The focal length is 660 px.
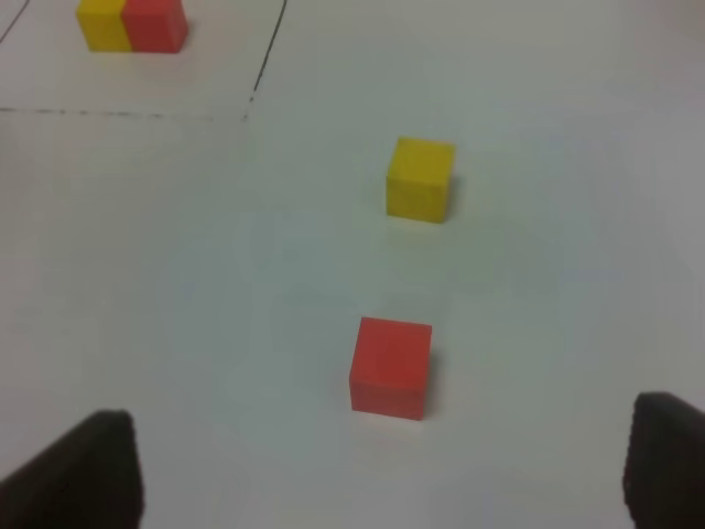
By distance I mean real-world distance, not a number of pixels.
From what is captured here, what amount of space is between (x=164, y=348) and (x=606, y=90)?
40.4 centimetres

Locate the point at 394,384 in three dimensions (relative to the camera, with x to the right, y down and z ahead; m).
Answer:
(0.024, 0.061, 0.352)

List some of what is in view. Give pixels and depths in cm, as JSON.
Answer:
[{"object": "yellow cube", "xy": [419, 180], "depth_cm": 43.9}]

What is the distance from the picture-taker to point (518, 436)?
366 millimetres

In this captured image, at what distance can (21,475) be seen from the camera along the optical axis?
0.09 metres

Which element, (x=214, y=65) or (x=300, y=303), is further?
(x=214, y=65)

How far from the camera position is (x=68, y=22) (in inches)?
25.14

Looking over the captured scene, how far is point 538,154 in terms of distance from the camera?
19.91 inches

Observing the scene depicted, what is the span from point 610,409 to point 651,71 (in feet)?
1.08

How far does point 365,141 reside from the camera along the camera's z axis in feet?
1.71

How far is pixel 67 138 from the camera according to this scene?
1.758 feet

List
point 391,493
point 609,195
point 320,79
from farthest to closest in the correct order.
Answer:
1. point 320,79
2. point 609,195
3. point 391,493

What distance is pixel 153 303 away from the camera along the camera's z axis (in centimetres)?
43.1

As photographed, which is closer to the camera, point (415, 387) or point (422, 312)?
point (415, 387)

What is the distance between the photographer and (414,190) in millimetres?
445

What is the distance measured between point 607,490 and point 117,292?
316 millimetres

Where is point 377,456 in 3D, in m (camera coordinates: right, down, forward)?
(0.015, 0.102, 0.362)

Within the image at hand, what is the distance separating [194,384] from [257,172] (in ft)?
0.59
